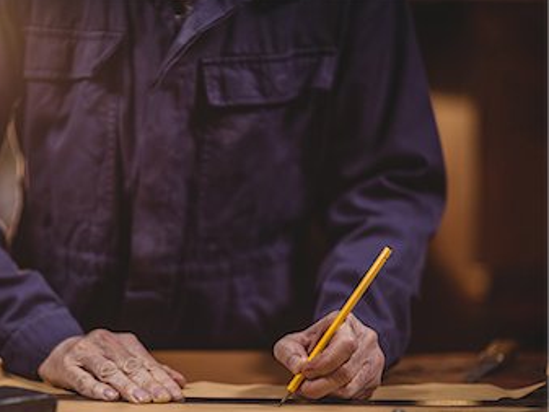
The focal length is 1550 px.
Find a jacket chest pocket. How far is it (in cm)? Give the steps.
Location: (70, 124)
Edge pixels: (70, 30), (70, 228)
Size in pixels = 228 - 30 = 198 px
Real size ≈ 21.4 cm
Distance = focal length * real size / size in pixels = 1550 * 21.4 / 198 = 167.5 cm
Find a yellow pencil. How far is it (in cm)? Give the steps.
Location: (341, 318)
Edge pixels: (279, 404), (388, 248)
Size in pixels = sqrt((388 - 279)^2 + (404 - 248)^2) = 190 px
Real size ≈ 17.2 cm
Distance = focal length * real size / size in pixels = 1550 * 17.2 / 190 = 140.3 cm
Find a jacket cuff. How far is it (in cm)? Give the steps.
Location: (38, 342)
Edge pixels: (5, 368), (72, 316)
Size in pixels = sqrt((72 - 5)^2 + (368 - 316)^2) = 85 px
Real size ≈ 8.4 cm
Distance = focal length * real size / size in pixels = 1550 * 8.4 / 85 = 153.2 cm
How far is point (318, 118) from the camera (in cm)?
170.9
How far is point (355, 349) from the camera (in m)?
1.424
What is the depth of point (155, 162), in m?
1.654
